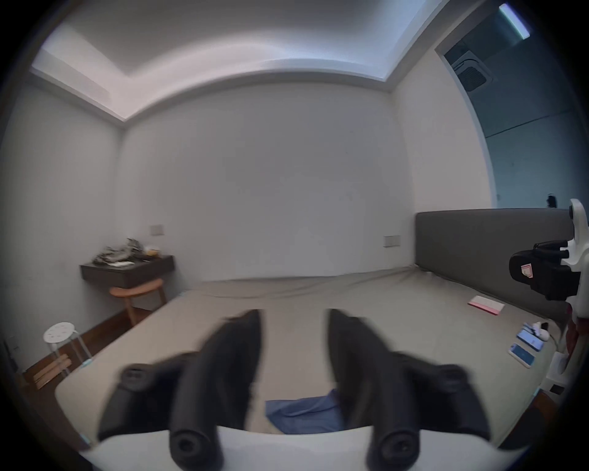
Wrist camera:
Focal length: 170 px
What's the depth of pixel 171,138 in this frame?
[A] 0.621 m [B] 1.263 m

[B]

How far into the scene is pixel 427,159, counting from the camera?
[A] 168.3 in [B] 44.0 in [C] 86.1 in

[B]

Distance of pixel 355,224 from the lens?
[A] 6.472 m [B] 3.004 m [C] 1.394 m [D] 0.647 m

[C]

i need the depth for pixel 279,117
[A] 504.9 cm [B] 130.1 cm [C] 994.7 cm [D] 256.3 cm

[B]

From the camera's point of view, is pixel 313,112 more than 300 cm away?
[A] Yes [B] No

[B]

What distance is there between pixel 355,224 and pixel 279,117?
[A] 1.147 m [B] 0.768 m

[A]

